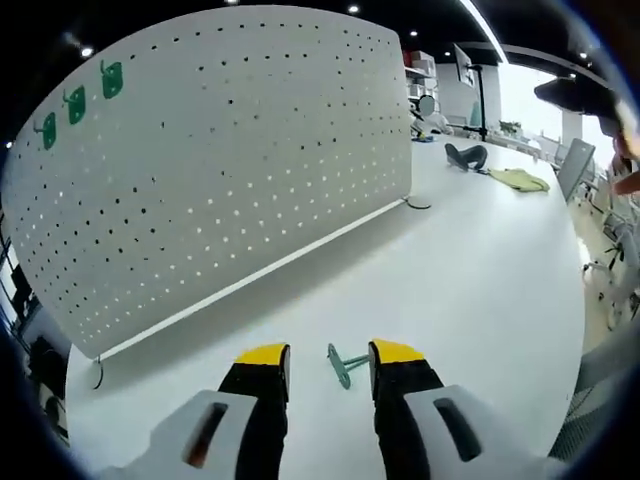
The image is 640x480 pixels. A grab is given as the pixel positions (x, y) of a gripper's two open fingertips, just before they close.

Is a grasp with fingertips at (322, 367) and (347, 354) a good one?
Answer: Yes

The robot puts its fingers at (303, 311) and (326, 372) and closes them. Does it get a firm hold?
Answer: No

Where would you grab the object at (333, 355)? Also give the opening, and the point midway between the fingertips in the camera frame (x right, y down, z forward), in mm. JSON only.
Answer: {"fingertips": [[323, 375], [354, 361]], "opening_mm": 29, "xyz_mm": [12, 106, 160]}

